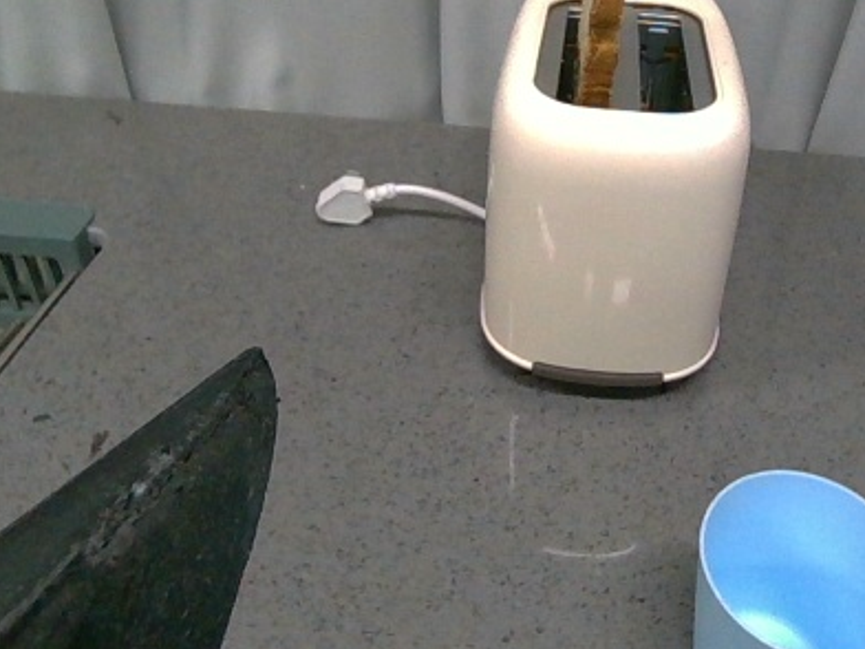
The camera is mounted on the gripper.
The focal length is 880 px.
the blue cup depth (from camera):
36 cm
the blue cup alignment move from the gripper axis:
9 cm to the right and 24 cm down
